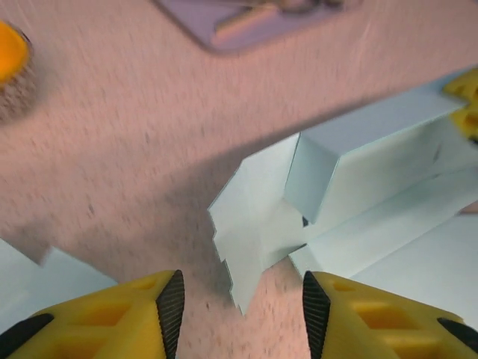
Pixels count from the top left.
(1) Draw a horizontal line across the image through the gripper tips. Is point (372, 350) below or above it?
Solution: below
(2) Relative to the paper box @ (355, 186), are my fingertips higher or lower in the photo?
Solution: lower
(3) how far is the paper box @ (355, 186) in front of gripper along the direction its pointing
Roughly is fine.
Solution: 15 cm
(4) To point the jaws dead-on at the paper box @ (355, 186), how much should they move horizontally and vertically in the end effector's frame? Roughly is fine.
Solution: right: 9 cm, down: 4 cm
